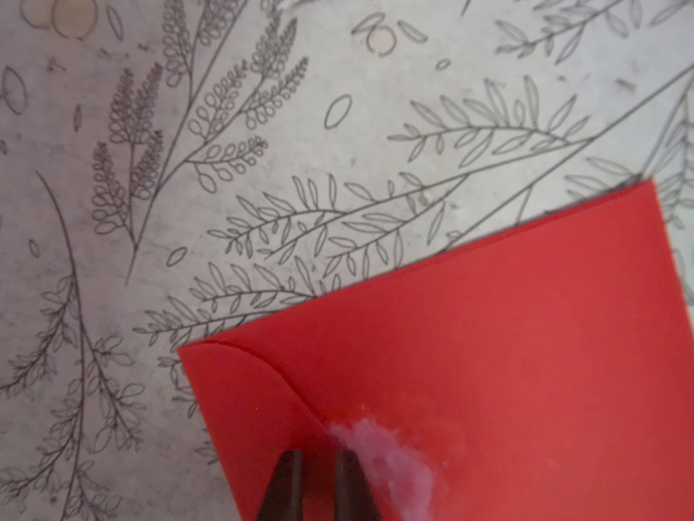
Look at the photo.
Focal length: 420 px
How much space is there between your fingertips and the red envelope?
A: 7 centimetres B: 4 centimetres
Answer:
B
